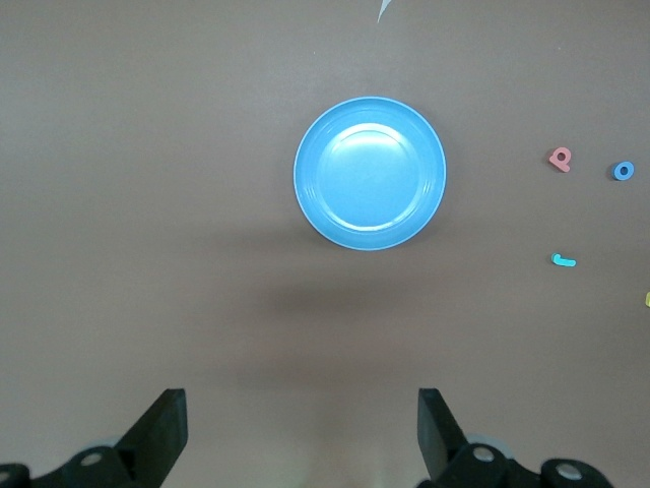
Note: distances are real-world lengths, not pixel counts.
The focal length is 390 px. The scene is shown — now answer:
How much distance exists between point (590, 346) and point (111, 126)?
0.758 m

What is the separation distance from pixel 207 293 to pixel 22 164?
0.308m

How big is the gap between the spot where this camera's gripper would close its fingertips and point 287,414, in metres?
0.505

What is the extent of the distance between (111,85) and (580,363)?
2.557 ft

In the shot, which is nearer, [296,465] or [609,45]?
[609,45]

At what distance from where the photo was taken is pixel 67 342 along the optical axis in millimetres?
601

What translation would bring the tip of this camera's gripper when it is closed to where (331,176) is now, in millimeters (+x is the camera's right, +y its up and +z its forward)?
(15, 159, 364)

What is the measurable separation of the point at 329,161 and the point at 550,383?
0.479 meters

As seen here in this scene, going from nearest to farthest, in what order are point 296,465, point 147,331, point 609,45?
point 609,45
point 147,331
point 296,465

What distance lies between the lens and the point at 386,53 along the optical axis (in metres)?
0.499

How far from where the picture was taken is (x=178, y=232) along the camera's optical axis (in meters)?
0.558

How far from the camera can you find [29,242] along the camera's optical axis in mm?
565

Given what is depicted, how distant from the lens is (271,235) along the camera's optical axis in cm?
55.6

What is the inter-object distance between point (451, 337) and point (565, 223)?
227mm

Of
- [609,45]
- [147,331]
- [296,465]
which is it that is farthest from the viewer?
[296,465]

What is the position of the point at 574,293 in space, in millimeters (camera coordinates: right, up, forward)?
(359, -65, 570)

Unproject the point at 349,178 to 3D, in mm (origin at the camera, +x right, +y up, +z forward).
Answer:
(29, 94, 529)

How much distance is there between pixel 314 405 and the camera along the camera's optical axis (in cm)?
61.9

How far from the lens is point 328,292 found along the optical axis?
575 mm

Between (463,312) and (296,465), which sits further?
(296,465)

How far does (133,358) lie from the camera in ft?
1.986

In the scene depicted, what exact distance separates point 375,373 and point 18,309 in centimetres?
54.9

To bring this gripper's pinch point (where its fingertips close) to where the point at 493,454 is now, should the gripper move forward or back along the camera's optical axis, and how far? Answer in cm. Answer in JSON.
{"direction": "back", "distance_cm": 6.3}

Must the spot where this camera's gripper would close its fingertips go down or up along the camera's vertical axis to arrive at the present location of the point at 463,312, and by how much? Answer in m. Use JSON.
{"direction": "down", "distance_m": 0.032}

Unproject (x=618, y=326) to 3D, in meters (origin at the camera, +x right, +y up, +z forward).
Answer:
(0.432, -0.117, 0.581)

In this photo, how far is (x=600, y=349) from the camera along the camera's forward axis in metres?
0.589

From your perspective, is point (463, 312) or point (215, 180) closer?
point (215, 180)
